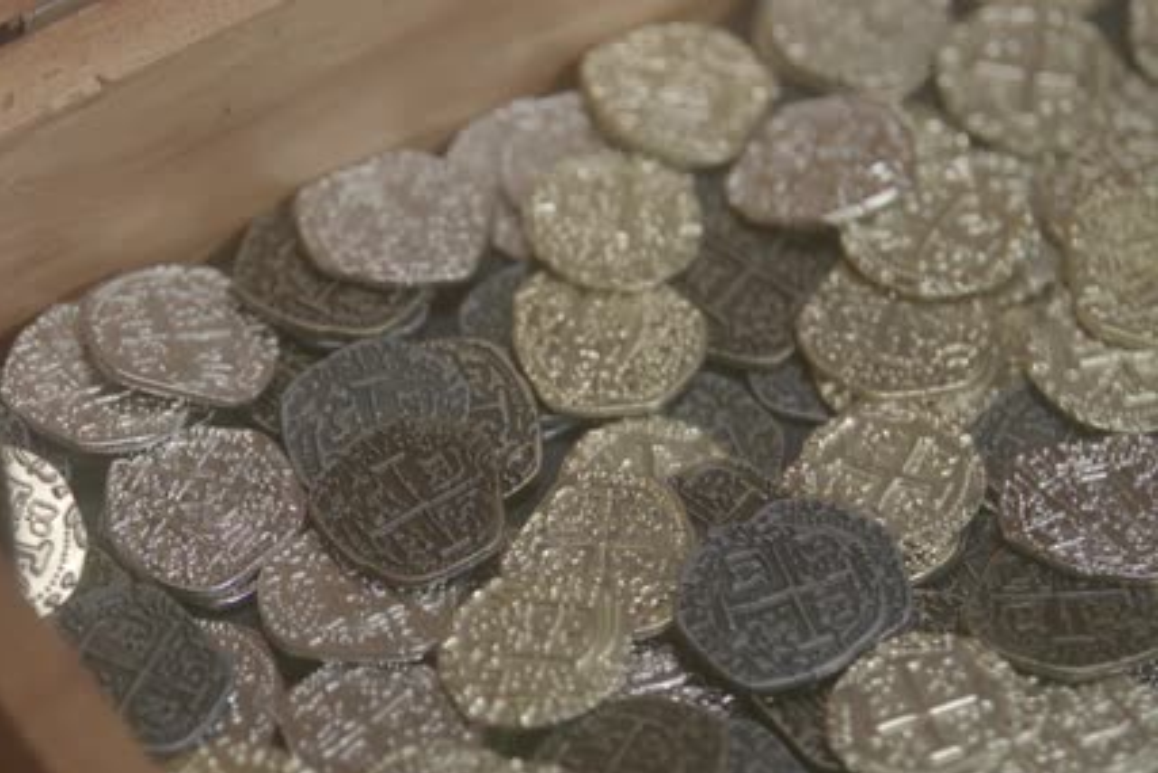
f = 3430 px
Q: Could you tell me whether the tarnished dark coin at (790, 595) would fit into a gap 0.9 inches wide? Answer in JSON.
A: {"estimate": false}
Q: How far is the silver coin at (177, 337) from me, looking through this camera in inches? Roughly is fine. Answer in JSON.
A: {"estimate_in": 23}
